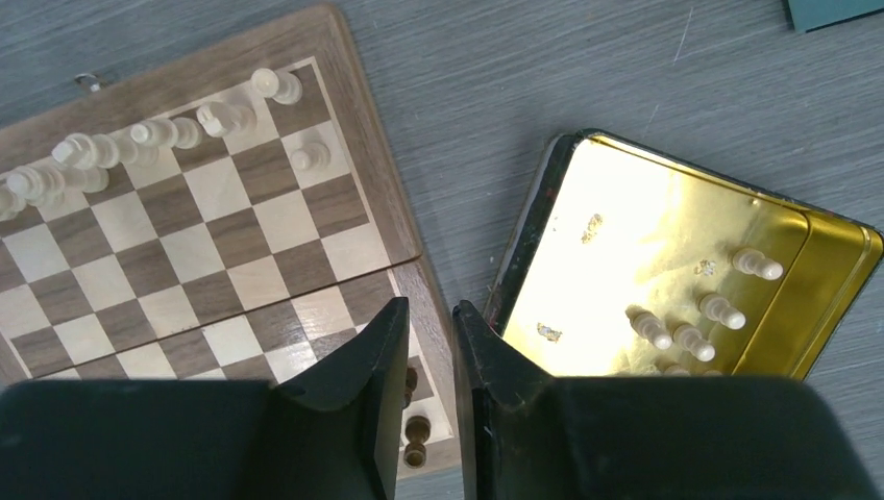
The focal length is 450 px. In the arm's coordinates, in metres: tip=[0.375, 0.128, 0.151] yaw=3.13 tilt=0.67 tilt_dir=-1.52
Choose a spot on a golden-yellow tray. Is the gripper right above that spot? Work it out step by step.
Golden-yellow tray: at (636, 223)
Going straight down, the gripper lands at: (441, 239)
Offset right in the picture ≈ 0.119 m
Offset up in the picture ≈ 0.011 m
Picture right, in the arm's axes = (cos(yaw), sin(yaw)) = (cos(3.13), sin(3.13)) = (-1.000, 0.012)
Picture up, in the arm's axes = (-sin(yaw), cos(yaw)) = (-0.012, -1.000)
Move = offset right × picture right + offset up × picture up = 0.119 × (-1.000, 0.012) + 0.011 × (-0.012, -1.000) = (-0.119, -0.010) m
Goal = tip + move = (0.375, 0.128) + (-0.119, -0.010) = (0.256, 0.118) m
Distance to move = √((-0.119)² + (-0.010)²) = 0.119 m
Lined up (within 0.02 m)? 0.119 ≥ 0.02, so no
